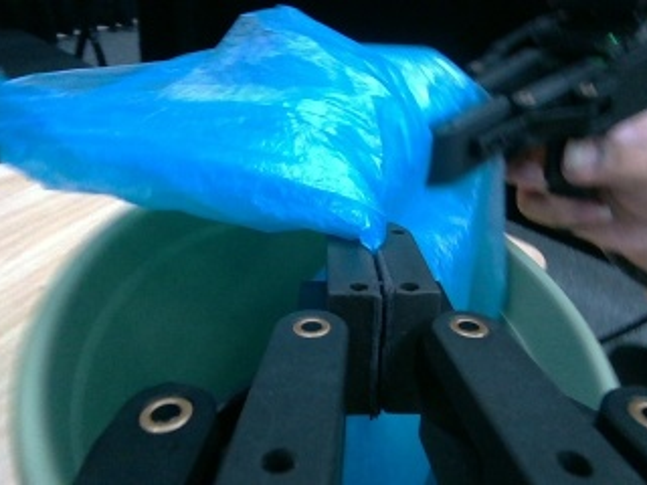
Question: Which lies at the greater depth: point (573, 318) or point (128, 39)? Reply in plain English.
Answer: Point (128, 39), I'd say.

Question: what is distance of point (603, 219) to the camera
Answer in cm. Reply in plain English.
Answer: 23.9 cm.

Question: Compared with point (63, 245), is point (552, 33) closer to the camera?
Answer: yes

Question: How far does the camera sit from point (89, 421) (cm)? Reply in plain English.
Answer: Maybe 15.9 cm.

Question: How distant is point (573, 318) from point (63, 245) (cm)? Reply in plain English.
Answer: roughly 43.4 cm

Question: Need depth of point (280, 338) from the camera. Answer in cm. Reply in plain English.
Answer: Maybe 7.0 cm.

